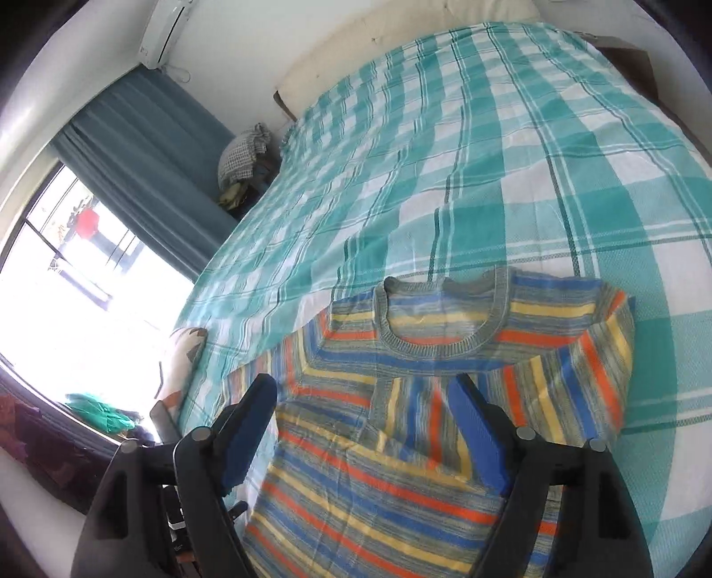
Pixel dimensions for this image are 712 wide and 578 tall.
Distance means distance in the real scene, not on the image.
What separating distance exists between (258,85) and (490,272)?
222.0 centimetres

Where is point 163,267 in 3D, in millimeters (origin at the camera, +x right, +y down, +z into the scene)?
(-1721, -332, 1952)

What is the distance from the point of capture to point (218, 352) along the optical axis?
606 mm

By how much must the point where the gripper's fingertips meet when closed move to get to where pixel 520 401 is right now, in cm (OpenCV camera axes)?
(13.0, 4.1, 5.5)

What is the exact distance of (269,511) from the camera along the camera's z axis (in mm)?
265

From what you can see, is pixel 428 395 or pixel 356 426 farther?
pixel 356 426

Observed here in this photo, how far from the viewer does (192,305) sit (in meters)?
1.064

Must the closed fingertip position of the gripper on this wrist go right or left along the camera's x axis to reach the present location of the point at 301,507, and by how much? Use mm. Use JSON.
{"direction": "left", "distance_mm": 68}

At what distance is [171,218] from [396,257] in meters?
2.047

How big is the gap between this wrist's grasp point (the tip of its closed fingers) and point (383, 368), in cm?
17.0

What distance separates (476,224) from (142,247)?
2535 mm

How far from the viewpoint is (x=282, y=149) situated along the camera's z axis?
5.588ft

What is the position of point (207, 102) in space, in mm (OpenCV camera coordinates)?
(-1385, -1853, 1701)

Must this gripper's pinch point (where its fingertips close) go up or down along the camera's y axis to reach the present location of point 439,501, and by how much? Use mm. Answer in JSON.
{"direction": "down", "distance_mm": 126}

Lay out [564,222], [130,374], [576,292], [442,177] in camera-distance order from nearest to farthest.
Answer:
[576,292] → [564,222] → [442,177] → [130,374]

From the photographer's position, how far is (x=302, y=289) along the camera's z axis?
1.619ft

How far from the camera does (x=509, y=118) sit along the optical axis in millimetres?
421

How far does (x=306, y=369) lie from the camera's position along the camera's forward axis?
1.225ft

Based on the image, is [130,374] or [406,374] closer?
[406,374]

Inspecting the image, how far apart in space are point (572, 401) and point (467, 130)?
1.891 feet

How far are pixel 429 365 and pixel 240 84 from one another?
7.879 feet

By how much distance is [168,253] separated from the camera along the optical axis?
5.775ft

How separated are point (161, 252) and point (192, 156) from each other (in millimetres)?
897

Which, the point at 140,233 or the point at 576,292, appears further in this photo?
the point at 140,233

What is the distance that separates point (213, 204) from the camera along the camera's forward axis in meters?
1.845

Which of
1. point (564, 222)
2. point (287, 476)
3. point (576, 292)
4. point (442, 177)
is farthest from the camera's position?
point (442, 177)

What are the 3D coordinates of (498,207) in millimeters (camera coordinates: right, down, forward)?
(174, -122, 296)
